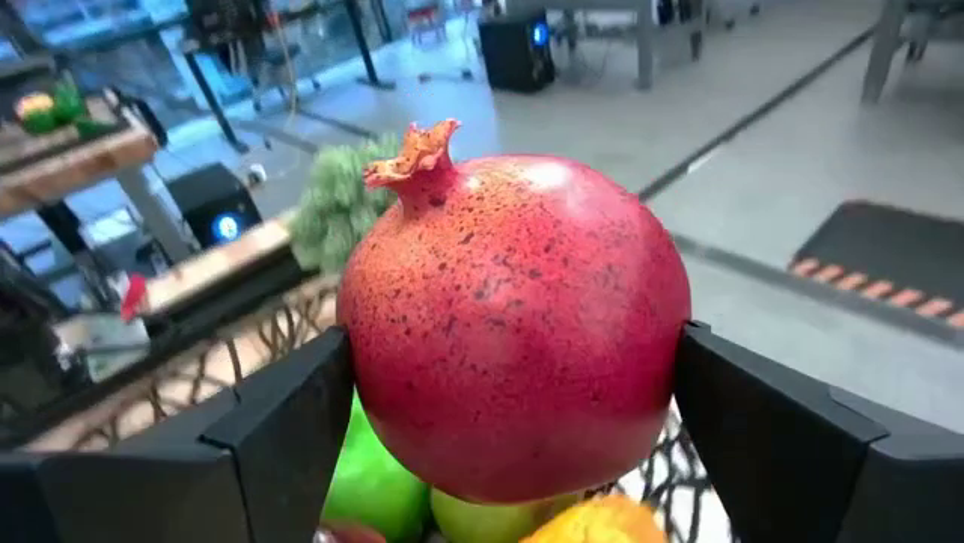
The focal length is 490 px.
Edge to edge, how wide is the red speckled pomegranate at 514,294?
(1) 1.7 inches
(2) 1.1 inches
(3) 2.7 inches
(4) 0.7 inches
-> (3)
Along the viewing direction, how far away is the red speckled pomegranate at 514,294?
(1) 3.4 inches
(2) 5.4 inches
(3) 14.0 inches
(4) 8.7 inches
-> (1)
